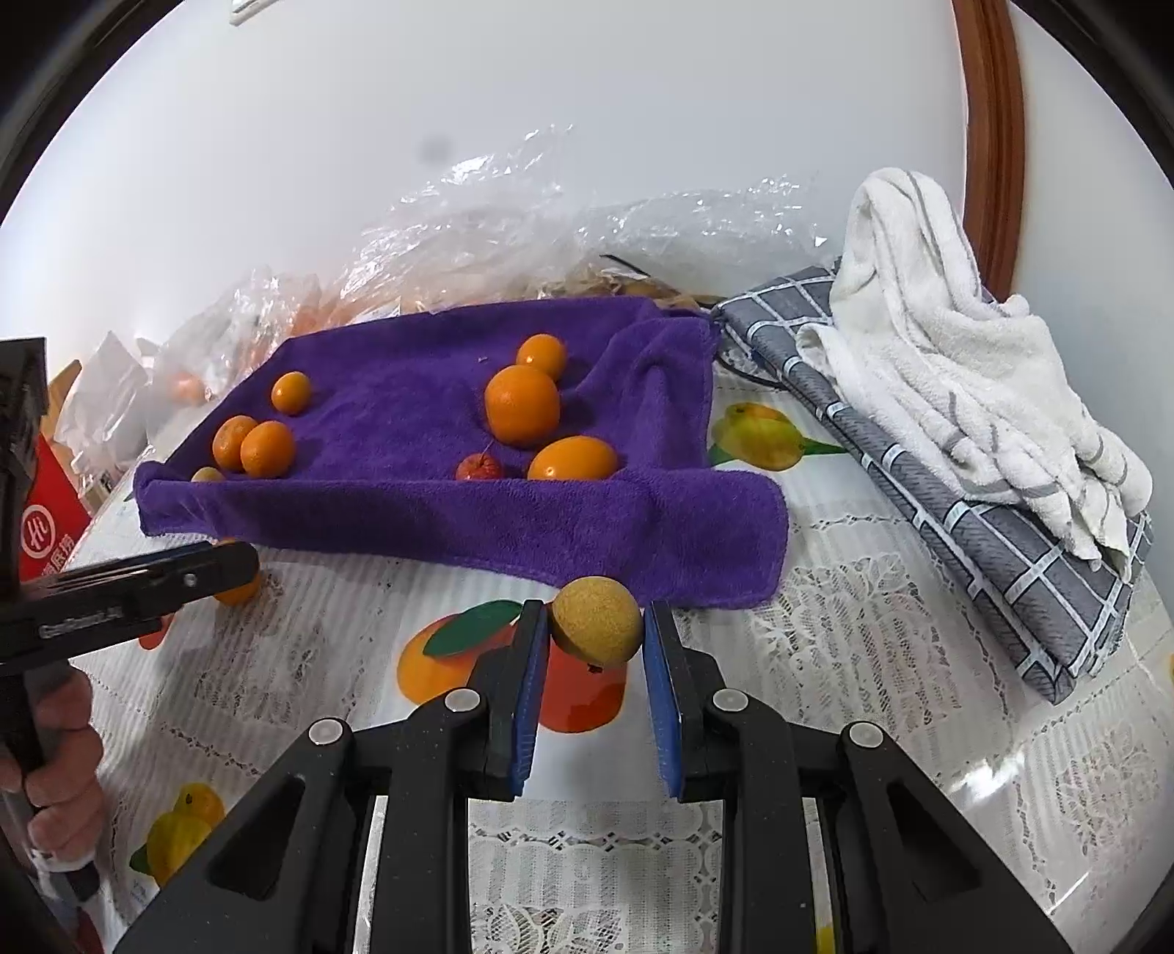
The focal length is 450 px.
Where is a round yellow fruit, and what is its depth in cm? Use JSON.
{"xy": [596, 624], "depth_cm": 11.2}
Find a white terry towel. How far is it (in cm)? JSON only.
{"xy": [963, 379], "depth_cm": 15.7}
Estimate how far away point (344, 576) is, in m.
0.181
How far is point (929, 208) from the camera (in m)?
0.165
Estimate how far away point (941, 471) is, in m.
0.162
